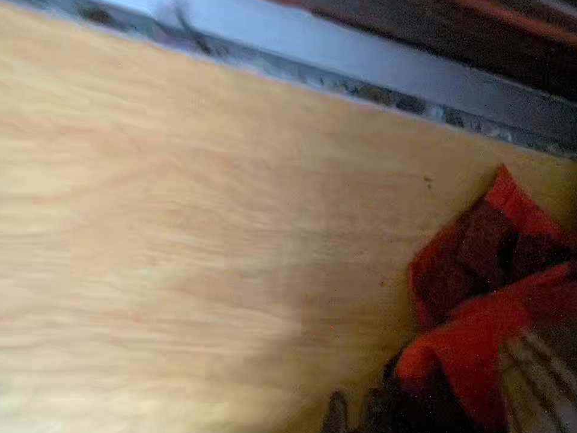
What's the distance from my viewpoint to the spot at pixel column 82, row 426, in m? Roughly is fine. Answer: 0.12
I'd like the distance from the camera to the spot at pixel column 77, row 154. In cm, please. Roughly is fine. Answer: 13
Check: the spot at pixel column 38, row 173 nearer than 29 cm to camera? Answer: yes
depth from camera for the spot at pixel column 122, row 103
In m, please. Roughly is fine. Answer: 0.13
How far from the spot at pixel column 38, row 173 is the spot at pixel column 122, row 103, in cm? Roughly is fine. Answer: 3
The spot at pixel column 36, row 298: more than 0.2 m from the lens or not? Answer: no
